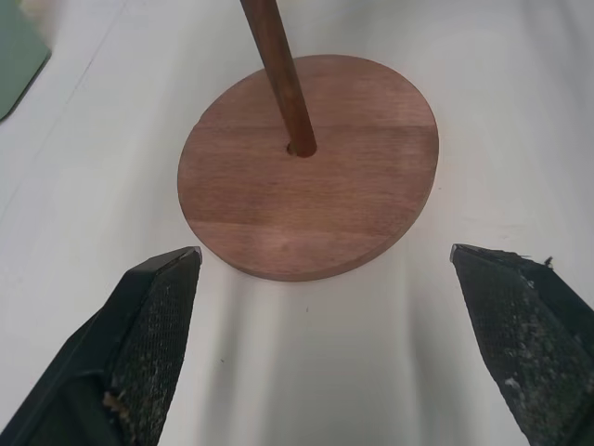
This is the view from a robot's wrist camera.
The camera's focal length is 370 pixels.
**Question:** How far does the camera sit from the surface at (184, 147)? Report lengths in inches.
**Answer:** 8.8 inches

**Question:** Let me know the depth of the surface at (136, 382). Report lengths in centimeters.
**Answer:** 6.5 centimeters

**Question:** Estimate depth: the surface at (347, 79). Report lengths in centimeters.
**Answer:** 21.3 centimeters

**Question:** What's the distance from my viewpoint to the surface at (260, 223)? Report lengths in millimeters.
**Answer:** 186 millimeters

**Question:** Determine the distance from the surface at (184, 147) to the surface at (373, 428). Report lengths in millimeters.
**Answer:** 180 millimeters

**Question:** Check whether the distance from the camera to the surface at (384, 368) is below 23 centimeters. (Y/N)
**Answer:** Y

